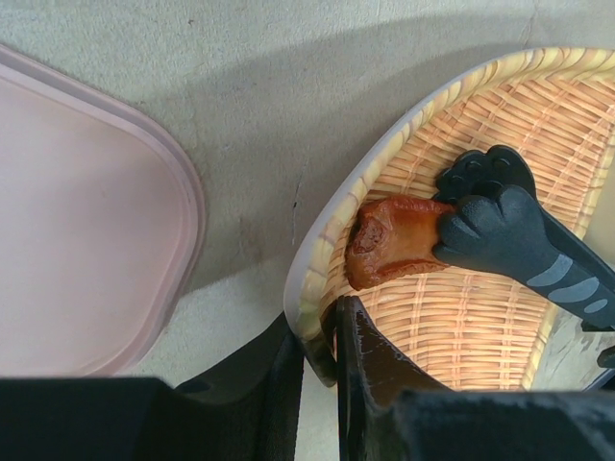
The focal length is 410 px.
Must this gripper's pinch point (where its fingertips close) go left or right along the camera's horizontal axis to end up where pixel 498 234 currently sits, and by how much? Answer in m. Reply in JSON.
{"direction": "right", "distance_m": 0.071}

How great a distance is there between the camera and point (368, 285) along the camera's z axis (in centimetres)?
16.2

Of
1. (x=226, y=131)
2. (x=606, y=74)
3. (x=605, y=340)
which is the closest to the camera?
(x=226, y=131)

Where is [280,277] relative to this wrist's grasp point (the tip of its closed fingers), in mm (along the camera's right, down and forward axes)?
(-19, -6, 29)

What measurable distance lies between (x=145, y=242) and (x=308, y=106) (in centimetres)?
7.8

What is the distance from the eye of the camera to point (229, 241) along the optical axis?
16.2cm

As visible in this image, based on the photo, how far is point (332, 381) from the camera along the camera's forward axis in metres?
0.14

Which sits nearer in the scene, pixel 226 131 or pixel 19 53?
pixel 19 53

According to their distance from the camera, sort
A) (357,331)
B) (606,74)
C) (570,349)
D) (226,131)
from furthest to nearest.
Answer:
1. (570,349)
2. (606,74)
3. (226,131)
4. (357,331)

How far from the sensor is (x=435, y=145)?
0.17 metres

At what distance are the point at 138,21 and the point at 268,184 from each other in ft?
0.22

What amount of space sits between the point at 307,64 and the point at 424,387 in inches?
4.98

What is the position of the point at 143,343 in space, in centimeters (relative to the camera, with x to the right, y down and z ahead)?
(-5.8, 4.1, 15.4)

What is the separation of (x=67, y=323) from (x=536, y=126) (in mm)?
218

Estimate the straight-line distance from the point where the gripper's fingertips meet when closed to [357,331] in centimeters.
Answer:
4.5

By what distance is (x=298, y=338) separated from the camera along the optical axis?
0.11 meters

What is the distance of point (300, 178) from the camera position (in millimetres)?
169

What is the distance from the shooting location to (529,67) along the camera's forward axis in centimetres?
17.3

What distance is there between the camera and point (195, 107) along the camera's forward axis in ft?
0.47

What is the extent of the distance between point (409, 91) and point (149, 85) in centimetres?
10.6

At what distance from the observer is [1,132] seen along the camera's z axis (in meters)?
0.12

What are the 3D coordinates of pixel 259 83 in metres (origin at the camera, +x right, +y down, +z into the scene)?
(-0.017, -0.053, 0.151)

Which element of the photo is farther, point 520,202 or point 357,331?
point 520,202

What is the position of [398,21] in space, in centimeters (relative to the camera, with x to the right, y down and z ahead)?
(3.8, -8.7, 16.8)

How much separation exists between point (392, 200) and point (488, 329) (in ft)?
0.39

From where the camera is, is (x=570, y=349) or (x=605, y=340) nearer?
(x=570, y=349)

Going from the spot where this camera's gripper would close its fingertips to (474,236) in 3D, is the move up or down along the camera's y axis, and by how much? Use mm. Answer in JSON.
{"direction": "up", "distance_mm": 23}
